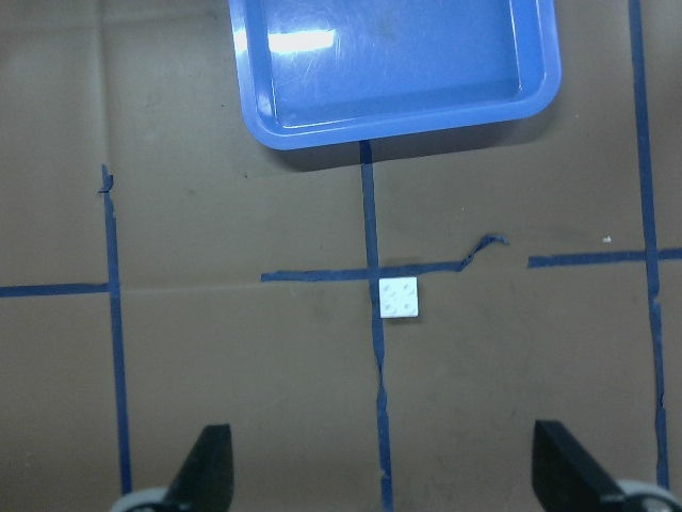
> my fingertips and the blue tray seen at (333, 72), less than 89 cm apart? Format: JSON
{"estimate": true}
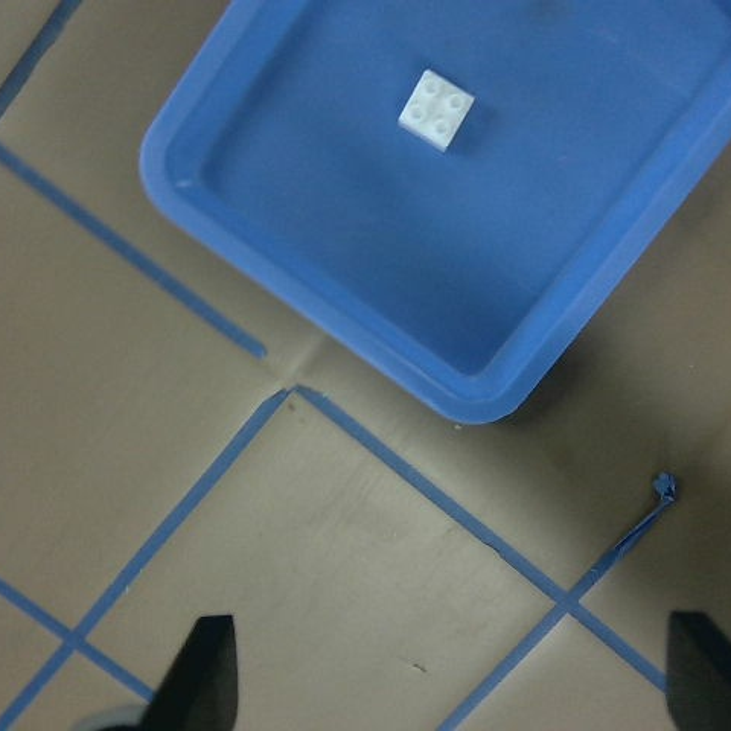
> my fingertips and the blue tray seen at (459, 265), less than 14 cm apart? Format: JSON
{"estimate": false}
